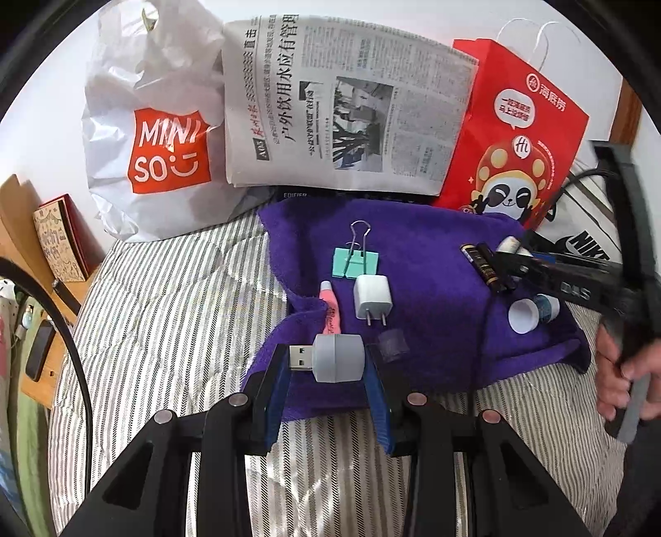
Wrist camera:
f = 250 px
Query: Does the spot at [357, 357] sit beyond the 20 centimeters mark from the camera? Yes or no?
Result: No
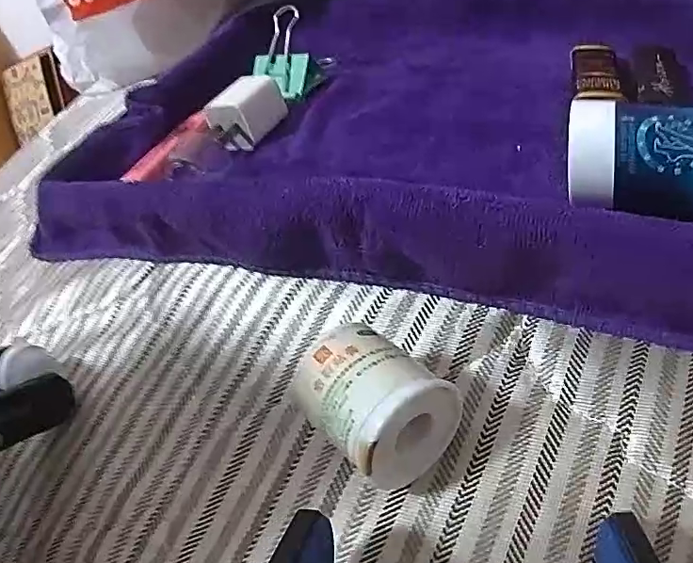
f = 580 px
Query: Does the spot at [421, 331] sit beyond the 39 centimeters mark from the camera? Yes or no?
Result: No
